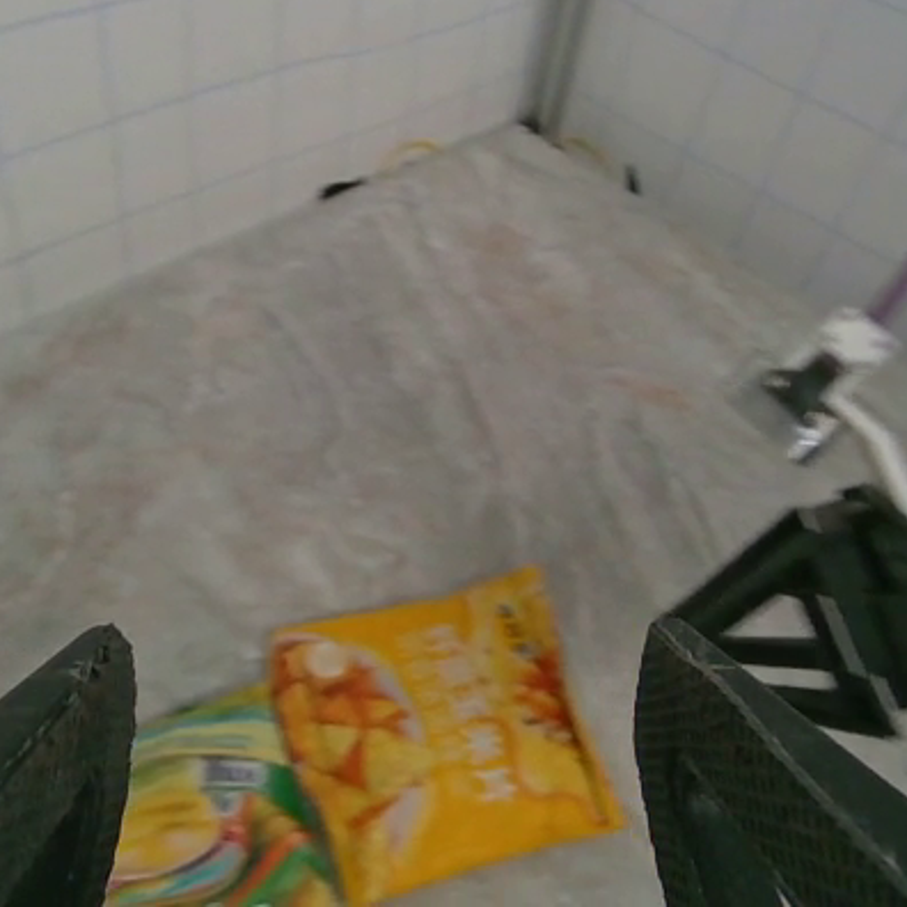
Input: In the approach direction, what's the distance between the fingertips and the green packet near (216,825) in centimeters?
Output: 17.2 cm
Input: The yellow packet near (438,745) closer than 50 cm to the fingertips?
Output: Yes
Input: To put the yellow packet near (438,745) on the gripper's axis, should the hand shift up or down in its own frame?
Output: Down
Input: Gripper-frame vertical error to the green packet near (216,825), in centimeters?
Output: 27.1 cm down
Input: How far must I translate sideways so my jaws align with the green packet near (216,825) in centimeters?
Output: 6.8 cm to the left
